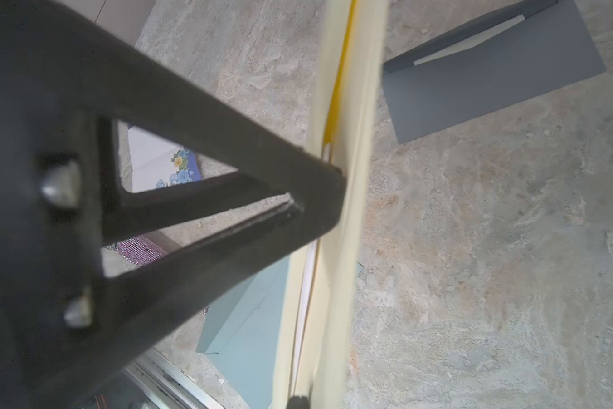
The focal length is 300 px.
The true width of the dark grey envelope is 4 inches.
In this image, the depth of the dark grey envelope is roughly 14 inches.
